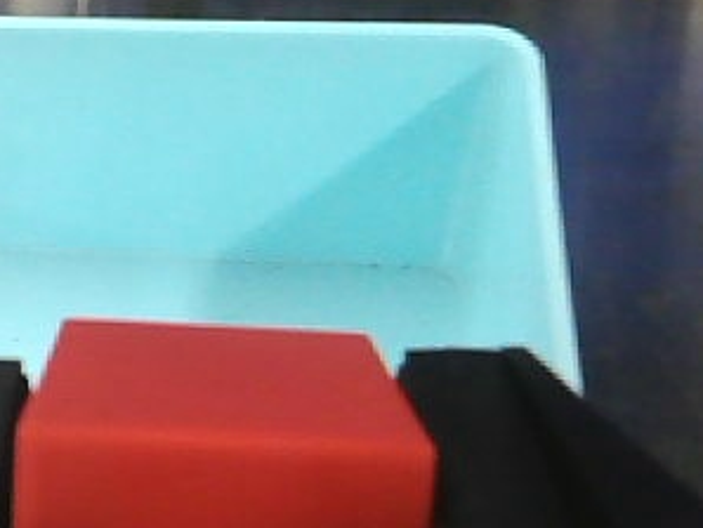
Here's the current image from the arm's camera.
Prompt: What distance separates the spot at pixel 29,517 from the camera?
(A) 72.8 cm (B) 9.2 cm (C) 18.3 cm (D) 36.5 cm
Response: B

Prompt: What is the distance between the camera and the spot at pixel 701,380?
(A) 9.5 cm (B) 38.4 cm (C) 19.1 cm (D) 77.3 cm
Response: B

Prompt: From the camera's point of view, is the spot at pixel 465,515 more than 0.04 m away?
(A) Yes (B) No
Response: A

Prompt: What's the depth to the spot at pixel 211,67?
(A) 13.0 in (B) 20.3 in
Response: A

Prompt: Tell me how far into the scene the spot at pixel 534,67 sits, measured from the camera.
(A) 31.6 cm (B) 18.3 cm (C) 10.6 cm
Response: A

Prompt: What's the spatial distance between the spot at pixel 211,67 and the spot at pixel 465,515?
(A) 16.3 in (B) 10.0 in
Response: B

